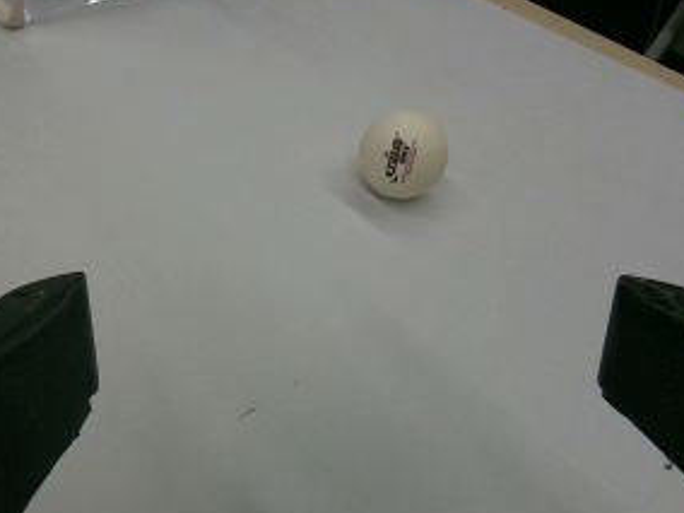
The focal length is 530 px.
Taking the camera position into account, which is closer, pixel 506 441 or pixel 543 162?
pixel 506 441

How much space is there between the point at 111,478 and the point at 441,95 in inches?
10.51

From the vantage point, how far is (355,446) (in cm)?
16.5

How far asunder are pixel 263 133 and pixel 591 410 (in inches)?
7.32

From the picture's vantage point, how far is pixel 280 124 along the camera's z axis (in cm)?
26.9

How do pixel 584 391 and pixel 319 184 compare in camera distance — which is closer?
pixel 584 391

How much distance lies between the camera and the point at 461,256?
0.757 ft

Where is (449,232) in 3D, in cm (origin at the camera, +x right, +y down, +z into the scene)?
(4.7, -1.1, 23.9)

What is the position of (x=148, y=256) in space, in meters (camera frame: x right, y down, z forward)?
(-0.075, 0.000, 0.197)

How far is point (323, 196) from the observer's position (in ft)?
0.784

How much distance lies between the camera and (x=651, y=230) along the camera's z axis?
0.269 m

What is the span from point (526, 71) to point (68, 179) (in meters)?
0.294

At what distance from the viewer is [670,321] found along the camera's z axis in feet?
0.259

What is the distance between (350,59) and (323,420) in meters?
0.237

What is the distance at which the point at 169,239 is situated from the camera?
0.670 ft

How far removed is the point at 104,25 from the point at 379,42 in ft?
0.565

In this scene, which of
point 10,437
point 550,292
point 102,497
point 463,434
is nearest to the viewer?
point 10,437

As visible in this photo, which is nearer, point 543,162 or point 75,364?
point 75,364

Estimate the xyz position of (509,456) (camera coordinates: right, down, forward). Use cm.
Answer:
(5.4, 6.5, 17.4)

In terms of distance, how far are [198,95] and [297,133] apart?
5.8 cm

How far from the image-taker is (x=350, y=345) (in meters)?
0.190

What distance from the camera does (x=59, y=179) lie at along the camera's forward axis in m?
0.213

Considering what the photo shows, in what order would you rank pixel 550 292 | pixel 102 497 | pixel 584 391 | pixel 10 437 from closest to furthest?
pixel 10 437 < pixel 102 497 < pixel 584 391 < pixel 550 292
